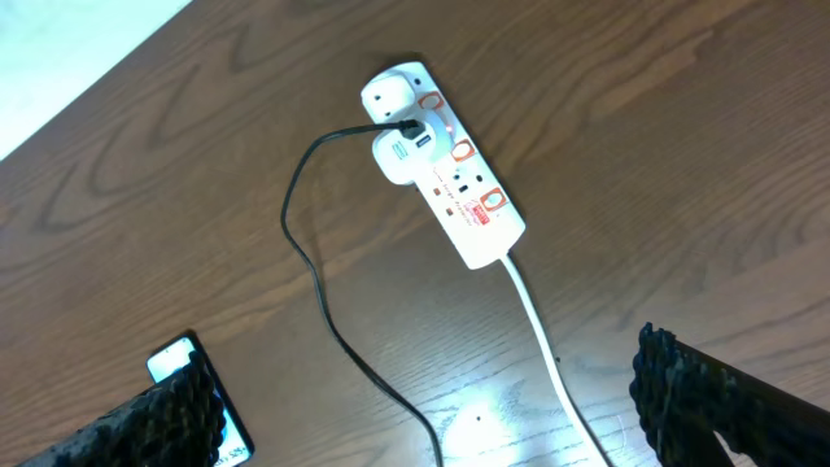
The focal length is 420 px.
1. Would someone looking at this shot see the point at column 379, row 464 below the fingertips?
yes
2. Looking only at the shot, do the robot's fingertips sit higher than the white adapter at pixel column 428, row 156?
no
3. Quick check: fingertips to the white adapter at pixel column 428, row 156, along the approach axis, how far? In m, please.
0.285m
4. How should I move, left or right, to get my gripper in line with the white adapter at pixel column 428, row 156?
right
